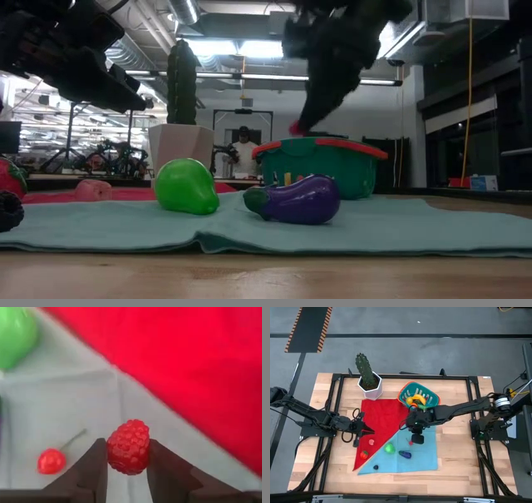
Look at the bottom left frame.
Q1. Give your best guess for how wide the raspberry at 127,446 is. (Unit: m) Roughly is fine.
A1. Just about 0.02 m.

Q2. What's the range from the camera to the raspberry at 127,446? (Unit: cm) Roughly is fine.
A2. 10 cm, roughly.

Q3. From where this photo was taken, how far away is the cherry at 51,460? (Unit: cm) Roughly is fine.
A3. It's about 17 cm away.

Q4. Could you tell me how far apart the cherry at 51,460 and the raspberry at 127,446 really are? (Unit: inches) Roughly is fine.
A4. About 4 in, straight-line.

